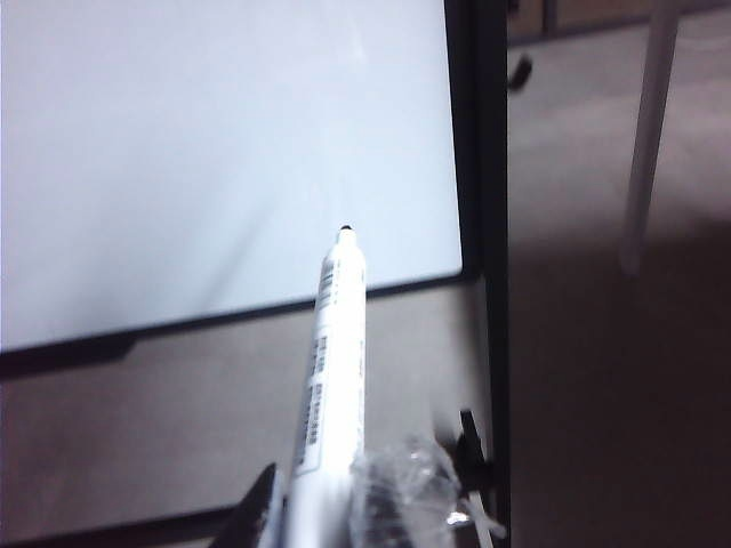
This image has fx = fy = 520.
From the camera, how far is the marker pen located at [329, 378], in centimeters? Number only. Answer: 11.5
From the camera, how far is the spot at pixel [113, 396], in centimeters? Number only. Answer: 143.4
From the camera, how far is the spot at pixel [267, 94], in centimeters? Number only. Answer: 36.4
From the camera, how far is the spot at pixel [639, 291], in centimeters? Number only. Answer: 139.0
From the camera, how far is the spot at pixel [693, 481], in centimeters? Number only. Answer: 96.8
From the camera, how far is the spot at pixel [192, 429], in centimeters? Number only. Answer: 129.2
